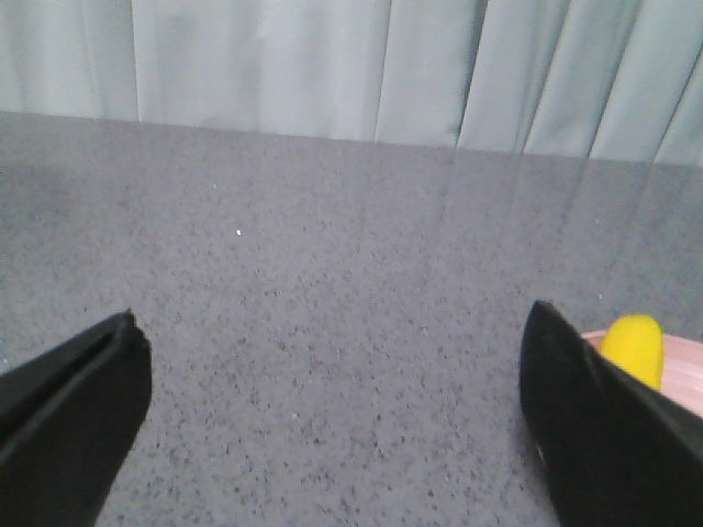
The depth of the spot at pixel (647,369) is 0.32 meters.
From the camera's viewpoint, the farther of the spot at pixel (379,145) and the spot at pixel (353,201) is the spot at pixel (379,145).
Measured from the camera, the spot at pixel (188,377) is 0.34 meters away.
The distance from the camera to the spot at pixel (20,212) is 0.50 meters.
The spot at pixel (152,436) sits 0.30 meters from the camera.
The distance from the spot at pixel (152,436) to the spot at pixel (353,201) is 0.34 meters.
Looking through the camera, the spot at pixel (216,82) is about 0.72 meters away.
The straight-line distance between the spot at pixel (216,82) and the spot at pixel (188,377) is 0.48 meters.
